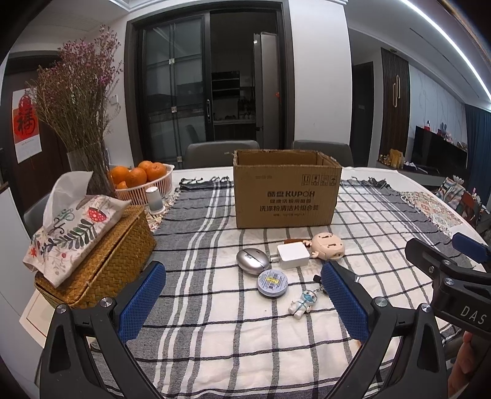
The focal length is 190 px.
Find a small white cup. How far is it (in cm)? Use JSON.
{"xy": [155, 199], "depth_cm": 48.8}
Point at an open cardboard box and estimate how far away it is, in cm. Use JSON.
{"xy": [287, 193], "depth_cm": 38.1}
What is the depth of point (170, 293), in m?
0.276
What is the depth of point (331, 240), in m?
0.333
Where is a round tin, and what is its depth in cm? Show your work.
Position in the image: (272, 282)
Edges: (256, 281), (288, 286)
Size in pixels = √((288 - 256)² + (286 - 281)²) = 32 px
Real size ≈ 5.0 cm
Distance = focal length × real size / size in pixels = 190 × 5.0 / 32 = 29.7 cm
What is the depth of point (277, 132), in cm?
175.6
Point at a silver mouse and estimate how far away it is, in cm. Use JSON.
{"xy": [253, 261], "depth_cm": 30.6}
